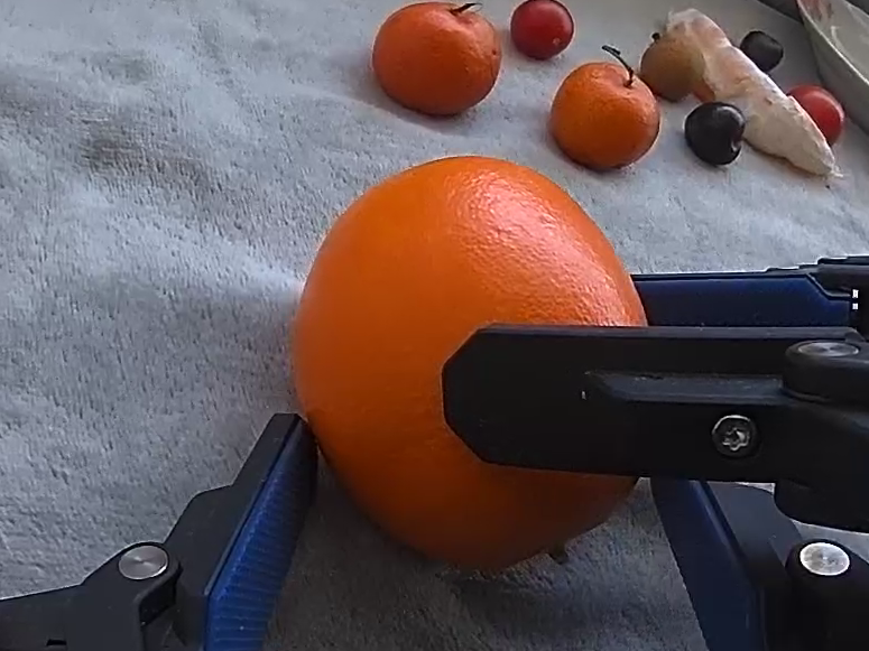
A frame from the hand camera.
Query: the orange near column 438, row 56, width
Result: 4.0 cm
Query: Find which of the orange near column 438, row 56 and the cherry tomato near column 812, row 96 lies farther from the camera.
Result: The cherry tomato
